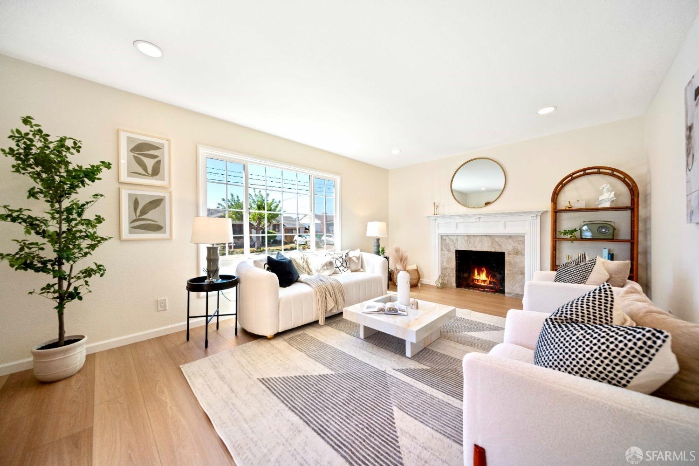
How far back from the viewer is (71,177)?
1.82 m

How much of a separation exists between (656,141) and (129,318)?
5.56 meters

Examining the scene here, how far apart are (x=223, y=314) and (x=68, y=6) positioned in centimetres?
275

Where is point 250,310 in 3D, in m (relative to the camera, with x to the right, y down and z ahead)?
(-1.03, 0.79, 2.56)

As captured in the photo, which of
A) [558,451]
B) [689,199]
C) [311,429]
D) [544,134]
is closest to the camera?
[558,451]

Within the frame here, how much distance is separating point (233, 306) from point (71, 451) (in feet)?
6.10

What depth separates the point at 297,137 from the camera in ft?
11.9

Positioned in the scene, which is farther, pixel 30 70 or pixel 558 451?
pixel 30 70

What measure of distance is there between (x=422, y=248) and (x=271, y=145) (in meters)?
3.36

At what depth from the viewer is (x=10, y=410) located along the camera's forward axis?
1.52m

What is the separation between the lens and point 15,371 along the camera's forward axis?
1.94 m

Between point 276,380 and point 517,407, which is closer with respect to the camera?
point 517,407

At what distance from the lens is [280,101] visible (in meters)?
2.60

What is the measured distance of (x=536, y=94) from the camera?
251 centimetres

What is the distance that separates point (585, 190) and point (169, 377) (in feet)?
16.7

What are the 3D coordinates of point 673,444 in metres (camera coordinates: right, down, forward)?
(0.79, 0.52, 0.60)

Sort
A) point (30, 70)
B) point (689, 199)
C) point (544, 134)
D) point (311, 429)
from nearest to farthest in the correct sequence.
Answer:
point (311, 429)
point (689, 199)
point (30, 70)
point (544, 134)

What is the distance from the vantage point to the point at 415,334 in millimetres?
1927

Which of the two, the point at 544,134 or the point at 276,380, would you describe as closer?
the point at 276,380

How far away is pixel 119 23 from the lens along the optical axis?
1634 millimetres

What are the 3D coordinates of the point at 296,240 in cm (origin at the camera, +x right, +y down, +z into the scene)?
(-83, 11, 390)

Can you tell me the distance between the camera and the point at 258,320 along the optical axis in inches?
98.0

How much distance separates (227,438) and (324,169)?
11.9 ft
